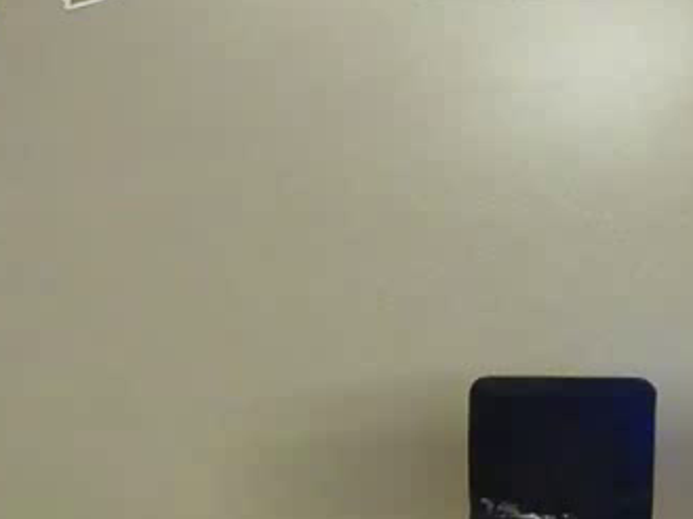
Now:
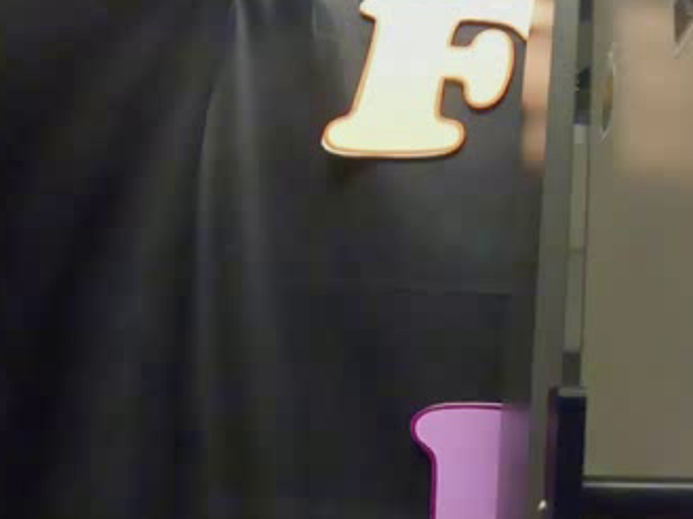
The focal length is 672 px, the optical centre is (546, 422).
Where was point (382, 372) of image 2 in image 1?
hidden
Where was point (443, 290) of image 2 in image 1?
hidden
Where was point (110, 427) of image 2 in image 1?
out of view
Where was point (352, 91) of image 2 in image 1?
hidden
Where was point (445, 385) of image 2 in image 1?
hidden
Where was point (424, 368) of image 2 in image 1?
hidden
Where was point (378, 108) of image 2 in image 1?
hidden
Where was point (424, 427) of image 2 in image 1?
hidden
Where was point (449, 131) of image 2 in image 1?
hidden
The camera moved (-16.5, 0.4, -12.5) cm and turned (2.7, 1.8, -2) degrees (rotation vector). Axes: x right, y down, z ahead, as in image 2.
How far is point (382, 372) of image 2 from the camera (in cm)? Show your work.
Match in image 1: hidden, so can't triangulate
Depth ≈ 74.5 cm
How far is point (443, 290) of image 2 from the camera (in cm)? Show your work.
Match in image 1: hidden, so can't triangulate
Depth ≈ 74.8 cm
